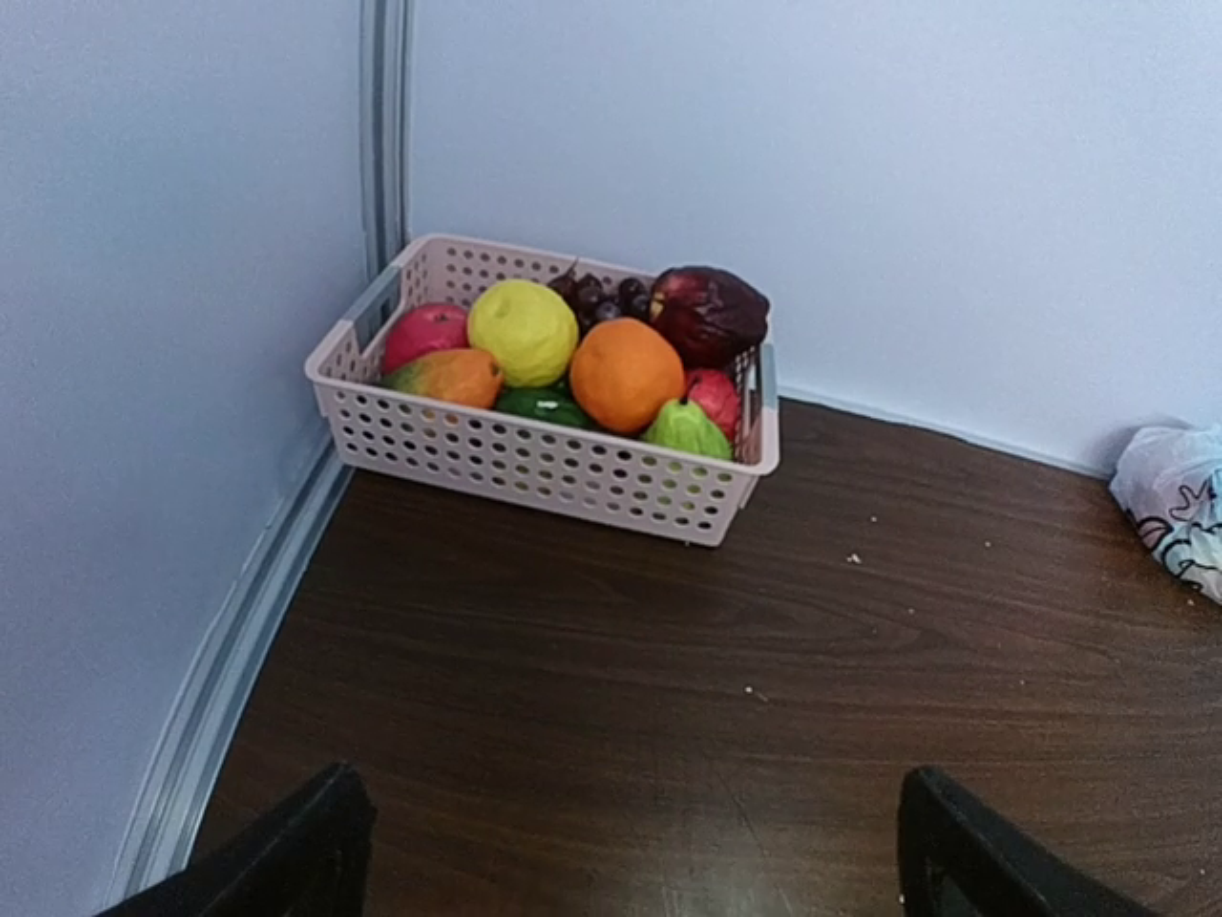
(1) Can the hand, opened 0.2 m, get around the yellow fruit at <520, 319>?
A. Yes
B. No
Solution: A. Yes
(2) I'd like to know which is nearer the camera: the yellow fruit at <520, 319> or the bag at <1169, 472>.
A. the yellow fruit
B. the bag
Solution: A. the yellow fruit
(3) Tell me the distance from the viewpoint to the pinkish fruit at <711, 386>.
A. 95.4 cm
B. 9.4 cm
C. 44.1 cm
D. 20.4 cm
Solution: C. 44.1 cm
